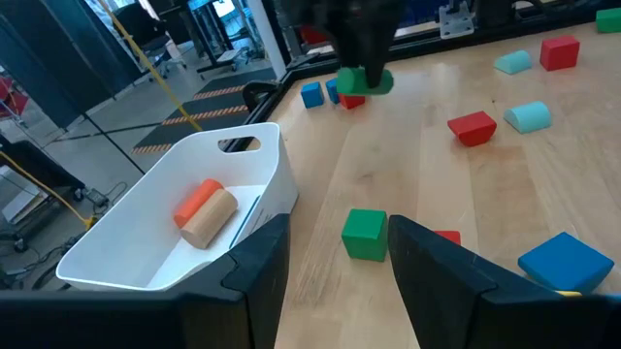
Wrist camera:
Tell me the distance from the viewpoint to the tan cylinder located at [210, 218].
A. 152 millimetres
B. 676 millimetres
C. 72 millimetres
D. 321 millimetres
D.
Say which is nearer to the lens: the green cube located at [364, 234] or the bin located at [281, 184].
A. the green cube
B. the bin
A.
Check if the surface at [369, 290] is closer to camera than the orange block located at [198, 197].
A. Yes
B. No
A.
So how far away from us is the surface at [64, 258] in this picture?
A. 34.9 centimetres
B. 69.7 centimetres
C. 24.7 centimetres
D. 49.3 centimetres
C.
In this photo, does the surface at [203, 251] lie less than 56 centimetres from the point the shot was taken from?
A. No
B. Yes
B.
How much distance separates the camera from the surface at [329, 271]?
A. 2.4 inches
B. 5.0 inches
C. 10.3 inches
C.
